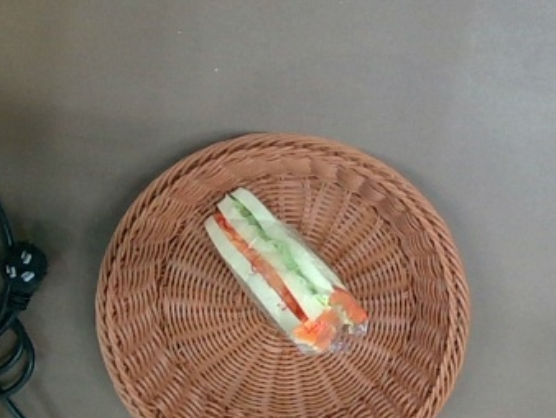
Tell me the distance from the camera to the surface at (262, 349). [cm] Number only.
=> 55.4
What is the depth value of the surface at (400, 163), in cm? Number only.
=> 53.1
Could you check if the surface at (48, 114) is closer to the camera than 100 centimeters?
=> yes
